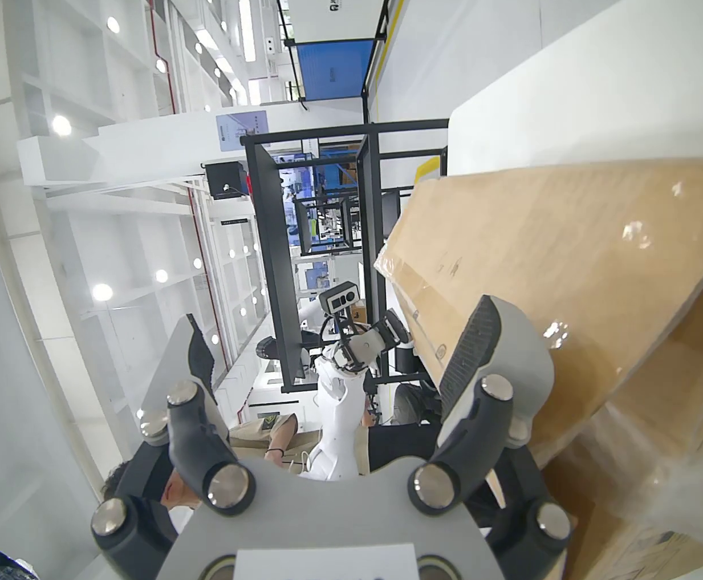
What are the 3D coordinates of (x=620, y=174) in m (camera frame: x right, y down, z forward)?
(0.098, -0.042, 0.095)

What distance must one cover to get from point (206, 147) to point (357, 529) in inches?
140.29

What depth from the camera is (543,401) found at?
75mm

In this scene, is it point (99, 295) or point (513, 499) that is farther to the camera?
point (99, 295)

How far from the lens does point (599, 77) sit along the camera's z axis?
231 millimetres

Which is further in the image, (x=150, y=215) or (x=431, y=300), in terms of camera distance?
(x=150, y=215)

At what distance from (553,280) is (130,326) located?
15.054 ft

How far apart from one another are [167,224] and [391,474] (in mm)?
5219

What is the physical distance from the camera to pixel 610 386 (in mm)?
85

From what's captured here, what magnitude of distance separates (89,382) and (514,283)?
3932mm

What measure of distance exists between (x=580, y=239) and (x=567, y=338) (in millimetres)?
40

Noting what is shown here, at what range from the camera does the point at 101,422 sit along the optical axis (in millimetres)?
2804

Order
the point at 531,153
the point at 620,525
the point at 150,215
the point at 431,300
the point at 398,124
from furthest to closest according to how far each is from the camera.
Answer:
the point at 150,215 → the point at 398,124 → the point at 531,153 → the point at 431,300 → the point at 620,525

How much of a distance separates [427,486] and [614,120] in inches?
13.33

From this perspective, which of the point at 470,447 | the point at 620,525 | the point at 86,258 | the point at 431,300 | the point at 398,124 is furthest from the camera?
the point at 86,258

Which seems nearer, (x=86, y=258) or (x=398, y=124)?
(x=398, y=124)

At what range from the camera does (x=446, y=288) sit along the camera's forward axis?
0.632ft

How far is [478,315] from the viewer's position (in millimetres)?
94

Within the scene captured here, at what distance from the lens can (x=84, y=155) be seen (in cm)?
268.2

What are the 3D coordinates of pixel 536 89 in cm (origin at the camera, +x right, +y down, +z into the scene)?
(22.3, -23.9, 31.2)

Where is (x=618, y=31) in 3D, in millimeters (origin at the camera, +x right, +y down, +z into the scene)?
(230, -221, 201)

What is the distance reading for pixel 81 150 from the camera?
8.713 ft

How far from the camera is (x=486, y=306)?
93mm
